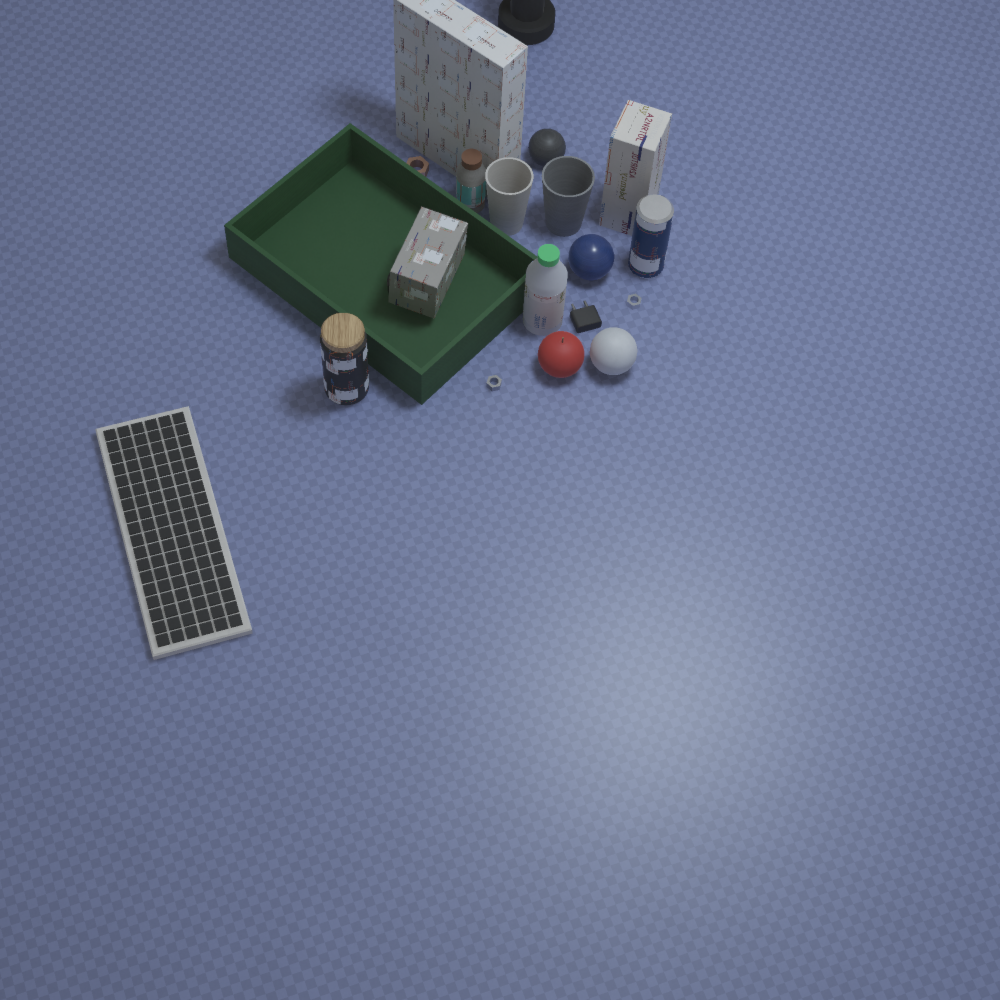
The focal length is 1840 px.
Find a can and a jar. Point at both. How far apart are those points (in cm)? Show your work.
Can: pixel (650, 236), depth ≈ 259.2 cm
Jar: pixel (344, 359), depth ≈ 244.9 cm
Difference in the image plane ≈ 45.9 cm
Depth difference = 259.2 - 244.9 = 14.3 cm
Straight-line distance = √(difference in the image plane² + depth difference²) = √(45.9² + 14.3²) = 48.1 cm
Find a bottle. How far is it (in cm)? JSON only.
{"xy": [471, 180], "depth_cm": 266.4}
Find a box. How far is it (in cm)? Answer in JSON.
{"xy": [457, 83], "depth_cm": 259.0}
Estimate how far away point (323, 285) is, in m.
2.651
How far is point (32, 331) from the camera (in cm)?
259.7
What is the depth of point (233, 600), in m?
2.379
